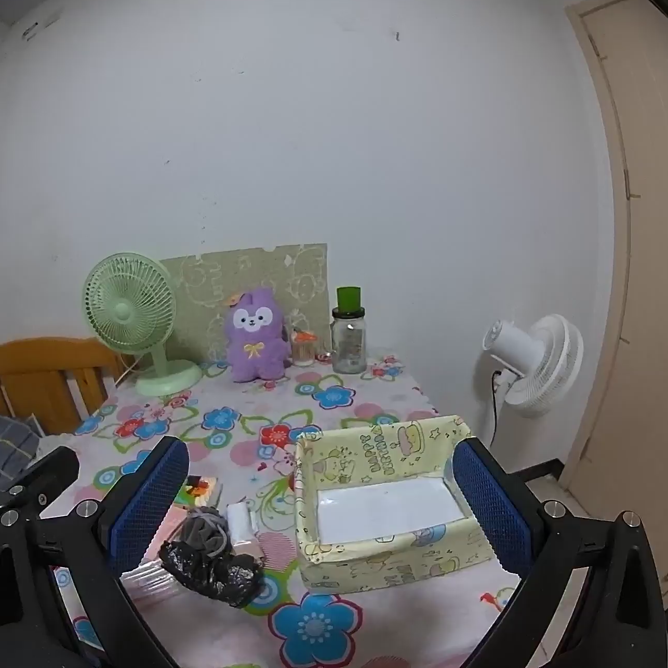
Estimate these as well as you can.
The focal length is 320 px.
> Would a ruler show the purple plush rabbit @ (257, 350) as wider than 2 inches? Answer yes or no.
yes
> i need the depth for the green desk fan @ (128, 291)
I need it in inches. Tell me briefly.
It's about 21.0 inches away.
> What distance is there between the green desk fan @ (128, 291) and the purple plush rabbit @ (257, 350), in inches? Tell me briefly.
Around 12.1 inches.
